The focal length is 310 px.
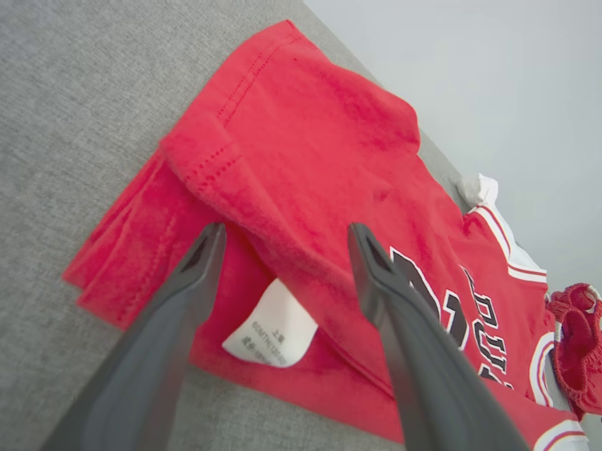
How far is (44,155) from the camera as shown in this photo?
8.4 cm

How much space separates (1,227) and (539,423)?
0.335m

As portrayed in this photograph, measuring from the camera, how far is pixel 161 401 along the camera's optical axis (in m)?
0.060

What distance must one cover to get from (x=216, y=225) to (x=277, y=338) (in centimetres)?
4.2

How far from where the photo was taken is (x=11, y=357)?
69mm

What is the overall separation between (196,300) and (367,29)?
1.605 ft

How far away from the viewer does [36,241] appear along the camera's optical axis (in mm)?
78

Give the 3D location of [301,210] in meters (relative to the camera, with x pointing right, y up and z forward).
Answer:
(0.000, 0.007, 0.146)

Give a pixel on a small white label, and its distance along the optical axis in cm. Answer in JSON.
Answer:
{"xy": [269, 329], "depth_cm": 10.0}

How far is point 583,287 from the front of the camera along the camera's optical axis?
0.395 meters

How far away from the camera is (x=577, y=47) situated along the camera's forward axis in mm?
425

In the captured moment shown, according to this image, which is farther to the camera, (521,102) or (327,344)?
(521,102)

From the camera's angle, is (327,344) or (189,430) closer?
(189,430)

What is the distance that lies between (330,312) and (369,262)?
42 mm

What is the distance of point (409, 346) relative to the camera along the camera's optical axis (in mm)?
67

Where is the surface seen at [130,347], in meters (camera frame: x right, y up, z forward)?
(-0.035, -0.025, 0.061)

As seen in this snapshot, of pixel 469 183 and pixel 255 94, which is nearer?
pixel 255 94

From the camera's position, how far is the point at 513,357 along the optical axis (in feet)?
0.849
